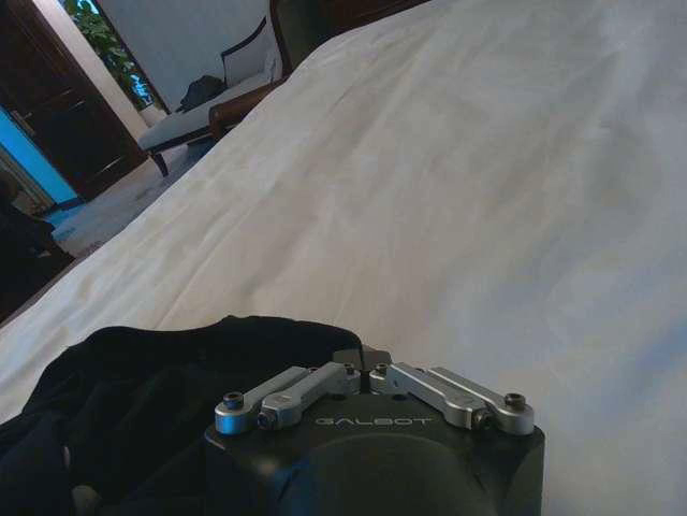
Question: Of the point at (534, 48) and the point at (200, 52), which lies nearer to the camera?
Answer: The point at (534, 48)

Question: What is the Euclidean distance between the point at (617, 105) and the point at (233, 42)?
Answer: 365.5 cm

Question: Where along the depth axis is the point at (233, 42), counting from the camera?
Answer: 340.8 cm

